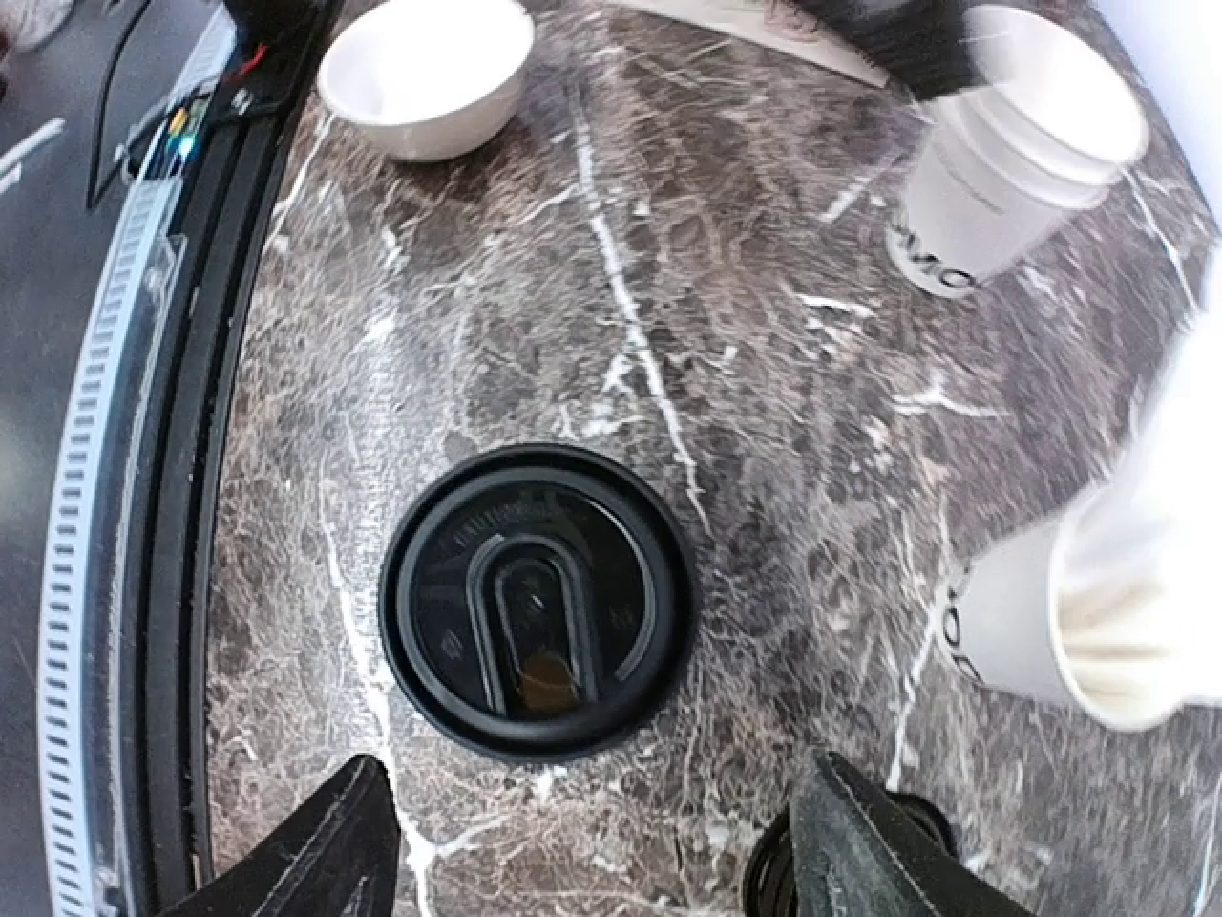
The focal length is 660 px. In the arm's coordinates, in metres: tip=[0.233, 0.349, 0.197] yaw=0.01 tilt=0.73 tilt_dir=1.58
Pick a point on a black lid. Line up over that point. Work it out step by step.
Black lid: at (537, 610)
Going straight down, the gripper lands at: (595, 739)
Error right in the picture: about -0.015 m
Error up in the picture: about 0.033 m
Picture right, in the arm's axes = (cos(yaw), sin(yaw)) = (cos(0.01), sin(0.01)) = (1.000, 0.010)
Picture up, in the arm's axes = (-sin(yaw), cos(yaw)) = (-0.010, 1.000)
Move = error right * picture right + error up * picture up = -0.015 * (1.000, 0.010) + 0.033 * (-0.010, 1.000) = (-0.015, 0.033) m
Goal = tip + move = (0.233, 0.349) + (-0.015, 0.033) = (0.218, 0.382) m
Distance to move = sqrt((-0.015)^2 + 0.033^2) = 0.036 m
Lined up to begin with (within 0.02 m)? 0.036 >= 0.02, so no
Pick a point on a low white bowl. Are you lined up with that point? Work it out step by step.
Low white bowl: at (426, 75)
Going straight down, the gripper lands at: (595, 739)
Error right in the picture: about -0.100 m
Error up in the picture: about 0.338 m
Picture right, in the arm's axes = (cos(yaw), sin(yaw)) = (cos(0.01), sin(0.01)) = (1.000, 0.010)
Picture up, in the arm's axes = (-sin(yaw), cos(yaw)) = (-0.010, 1.000)
Move = error right * picture right + error up * picture up = -0.100 * (1.000, 0.010) + 0.338 * (-0.010, 1.000) = (-0.103, 0.337) m
Goal = tip + move = (0.233, 0.349) + (-0.103, 0.337) = (0.130, 0.686) m
Distance to move = sqrt((-0.103)^2 + 0.337^2) = 0.352 m
Lined up (within 0.02 m)? 0.352 >= 0.02, so no
